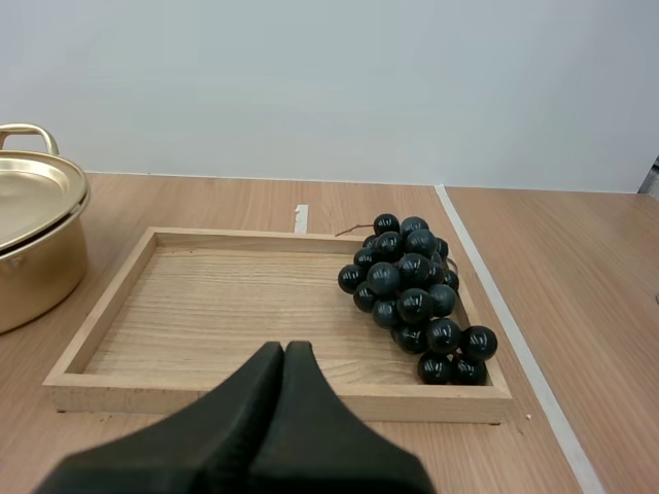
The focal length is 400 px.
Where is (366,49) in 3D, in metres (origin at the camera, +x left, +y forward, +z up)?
(-0.034, 0.400, 0.203)

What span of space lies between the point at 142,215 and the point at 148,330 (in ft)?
0.574

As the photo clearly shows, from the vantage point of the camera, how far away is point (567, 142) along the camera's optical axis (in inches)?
18.19

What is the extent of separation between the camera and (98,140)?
0.453 m

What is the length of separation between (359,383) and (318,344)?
0.040 meters

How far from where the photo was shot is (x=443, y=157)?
47.1 centimetres

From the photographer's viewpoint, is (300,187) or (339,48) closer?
(339,48)

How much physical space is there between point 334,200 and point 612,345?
11.35 inches

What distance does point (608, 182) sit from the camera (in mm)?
494

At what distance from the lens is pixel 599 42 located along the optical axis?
399 millimetres

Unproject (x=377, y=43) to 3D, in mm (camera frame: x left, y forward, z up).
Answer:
(-45, 397, 208)

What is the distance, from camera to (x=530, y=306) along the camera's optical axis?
1.059 ft

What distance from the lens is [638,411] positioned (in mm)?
248

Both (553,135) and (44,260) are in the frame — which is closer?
(44,260)

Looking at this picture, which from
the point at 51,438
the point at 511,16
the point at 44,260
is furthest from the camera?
the point at 511,16

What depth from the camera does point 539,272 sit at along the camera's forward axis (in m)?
0.361

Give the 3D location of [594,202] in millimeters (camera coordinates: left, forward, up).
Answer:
(-317, 478, 59)

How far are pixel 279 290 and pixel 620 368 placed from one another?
0.818ft

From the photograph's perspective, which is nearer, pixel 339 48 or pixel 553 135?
pixel 339 48

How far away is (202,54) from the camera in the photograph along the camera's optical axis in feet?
1.311

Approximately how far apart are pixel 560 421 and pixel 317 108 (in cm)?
35.9

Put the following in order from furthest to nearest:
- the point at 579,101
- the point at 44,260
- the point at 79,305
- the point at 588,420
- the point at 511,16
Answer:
the point at 579,101, the point at 511,16, the point at 79,305, the point at 44,260, the point at 588,420

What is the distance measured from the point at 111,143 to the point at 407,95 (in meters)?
0.338
